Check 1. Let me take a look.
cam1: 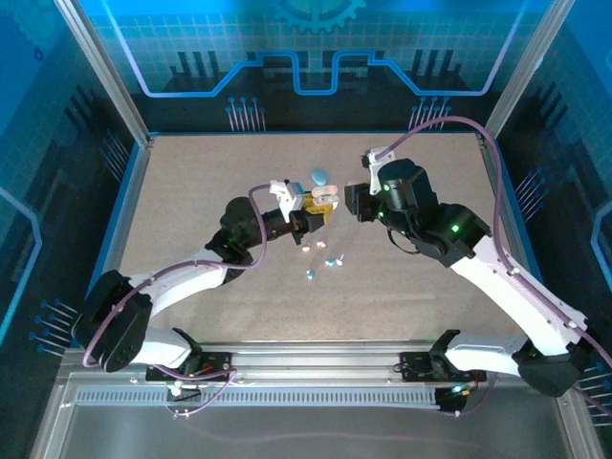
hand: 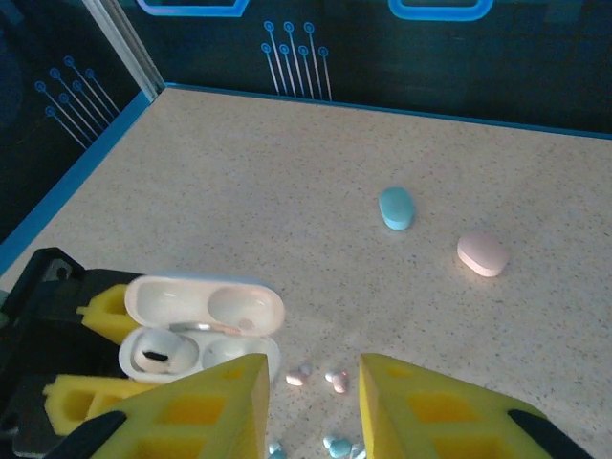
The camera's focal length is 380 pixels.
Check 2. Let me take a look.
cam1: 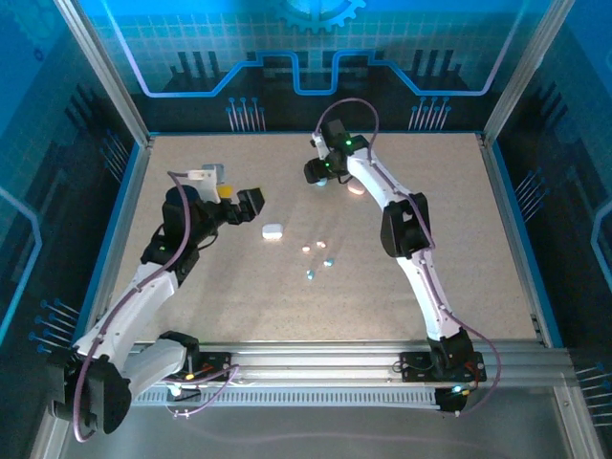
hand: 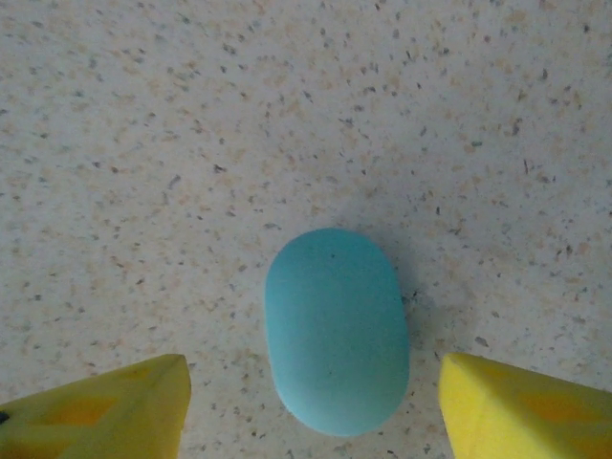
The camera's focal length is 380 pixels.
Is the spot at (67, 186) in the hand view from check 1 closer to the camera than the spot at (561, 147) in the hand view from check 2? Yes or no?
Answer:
no
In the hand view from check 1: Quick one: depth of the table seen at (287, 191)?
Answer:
575 mm
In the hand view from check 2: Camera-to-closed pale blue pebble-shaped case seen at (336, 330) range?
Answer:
105 mm
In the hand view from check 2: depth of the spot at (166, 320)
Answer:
141 mm
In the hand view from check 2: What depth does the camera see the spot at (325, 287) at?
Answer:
106 mm
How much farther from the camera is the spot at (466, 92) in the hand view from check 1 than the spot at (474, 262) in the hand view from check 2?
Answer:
444 mm
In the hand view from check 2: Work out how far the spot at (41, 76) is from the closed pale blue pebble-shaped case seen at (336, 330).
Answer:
161 mm
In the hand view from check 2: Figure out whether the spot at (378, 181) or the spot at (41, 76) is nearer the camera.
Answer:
the spot at (378, 181)
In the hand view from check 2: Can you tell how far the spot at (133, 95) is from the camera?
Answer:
149 mm
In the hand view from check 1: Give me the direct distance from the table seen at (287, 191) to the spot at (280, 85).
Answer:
261 mm
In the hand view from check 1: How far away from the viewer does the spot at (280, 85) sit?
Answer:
715 mm
